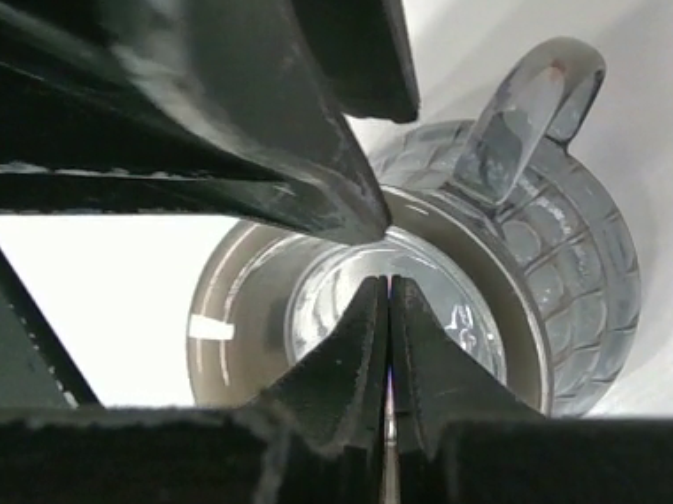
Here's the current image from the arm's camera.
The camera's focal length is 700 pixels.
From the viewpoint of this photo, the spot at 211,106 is 67 millimetres away.
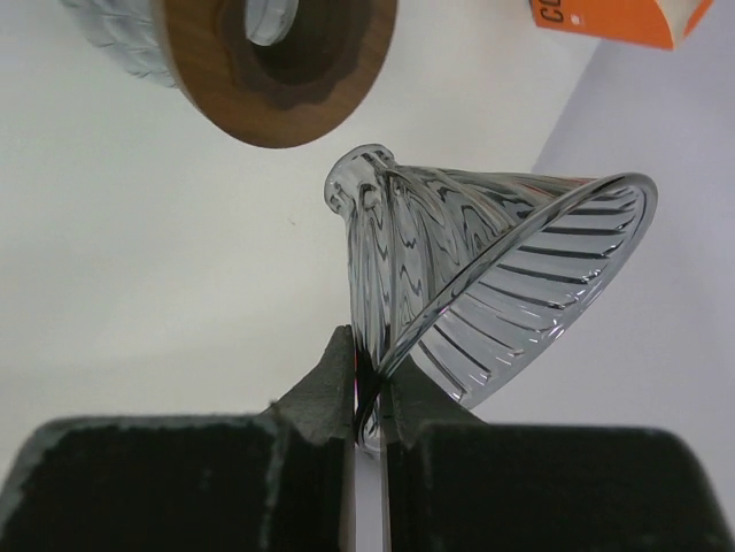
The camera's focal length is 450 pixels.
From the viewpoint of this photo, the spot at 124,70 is 235 millimetres away.
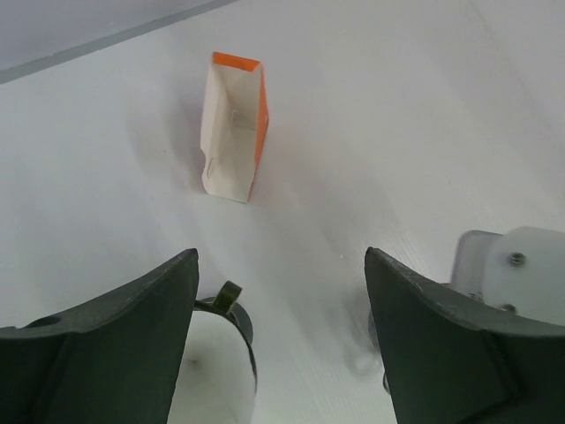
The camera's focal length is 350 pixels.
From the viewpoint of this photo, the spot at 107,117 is 471 millimetres away.
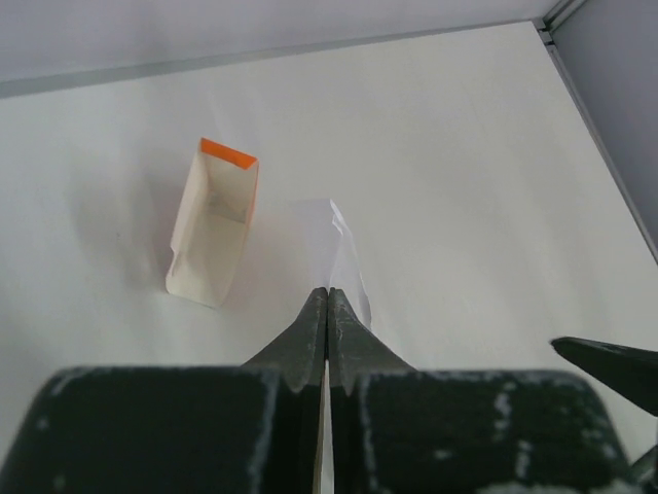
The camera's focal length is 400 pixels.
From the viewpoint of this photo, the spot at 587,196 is 655 millimetres away.
